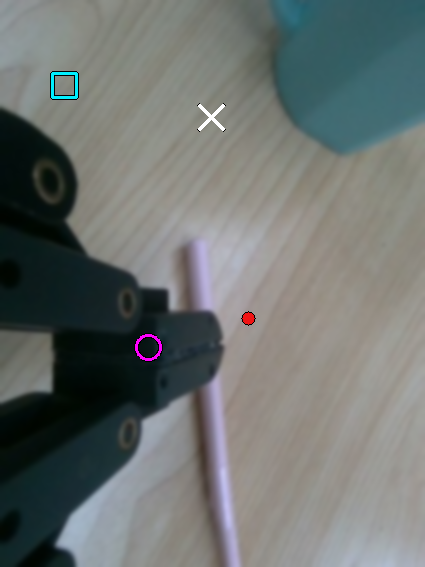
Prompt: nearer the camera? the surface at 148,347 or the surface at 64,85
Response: The surface at 148,347.

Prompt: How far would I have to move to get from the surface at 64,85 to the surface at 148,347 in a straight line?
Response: Around 4.8 in.

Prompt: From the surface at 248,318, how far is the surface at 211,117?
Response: Around 3.5 in.

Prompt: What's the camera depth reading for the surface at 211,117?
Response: Around 6.9 in.

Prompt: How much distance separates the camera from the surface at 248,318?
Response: Around 6.5 in.

